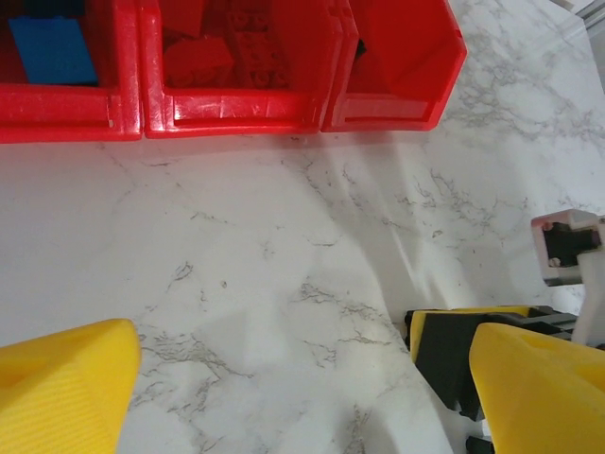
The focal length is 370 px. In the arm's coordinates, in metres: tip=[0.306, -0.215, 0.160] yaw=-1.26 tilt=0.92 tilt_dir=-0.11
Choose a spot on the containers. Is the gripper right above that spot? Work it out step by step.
Containers: pixel (237, 108)
Spot straight below the gripper: (187, 337)
Gap right in the image ~ 0.008 m
Gap up in the image ~ 0.136 m
Image right, in the arm's axes = (cos(yaw), sin(yaw)) = (cos(-1.26), sin(-1.26)) = (0.306, -0.952)
Image up, in the arm's axes = (-sin(yaw), cos(yaw)) = (0.952, 0.306)
Move = gap right * image right + gap up * image up = 0.008 * (0.306, -0.952) + 0.136 * (0.952, 0.306) = (0.132, 0.034) m
Target = tip + move = (0.306, -0.215) + (0.132, 0.034) = (0.438, -0.181) m
Distance to move = sqrt(0.132**2 + 0.034**2) = 0.136 m
Lined up (within 0.02 m)? 0.136 >= 0.02, so no
